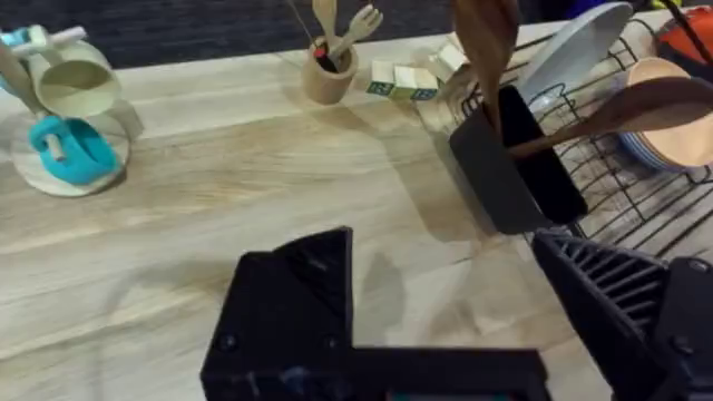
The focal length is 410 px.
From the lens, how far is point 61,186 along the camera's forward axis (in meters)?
0.402

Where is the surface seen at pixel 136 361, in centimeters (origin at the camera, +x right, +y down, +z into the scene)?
(-20.6, 14.9, 38.5)

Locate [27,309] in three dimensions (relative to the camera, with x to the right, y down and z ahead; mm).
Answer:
(-300, 96, 374)

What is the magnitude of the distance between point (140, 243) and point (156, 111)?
14.9cm

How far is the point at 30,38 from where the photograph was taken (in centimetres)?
28.4

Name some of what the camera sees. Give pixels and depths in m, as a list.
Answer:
- utensil holder (513,156): 0.446 m

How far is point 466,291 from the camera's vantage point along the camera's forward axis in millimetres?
497

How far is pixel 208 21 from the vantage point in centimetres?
147.8

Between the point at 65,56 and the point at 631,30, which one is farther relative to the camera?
the point at 631,30

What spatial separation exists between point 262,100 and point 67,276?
0.276 m

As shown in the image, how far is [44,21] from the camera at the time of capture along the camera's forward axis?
4.313ft

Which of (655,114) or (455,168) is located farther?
(455,168)

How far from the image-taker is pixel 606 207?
23.32 inches

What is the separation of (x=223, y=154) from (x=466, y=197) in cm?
30.9

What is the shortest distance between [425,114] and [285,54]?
20.0 centimetres

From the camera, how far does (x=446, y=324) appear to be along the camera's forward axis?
479 millimetres

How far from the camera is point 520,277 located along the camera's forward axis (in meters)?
0.523

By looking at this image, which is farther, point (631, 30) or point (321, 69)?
point (631, 30)
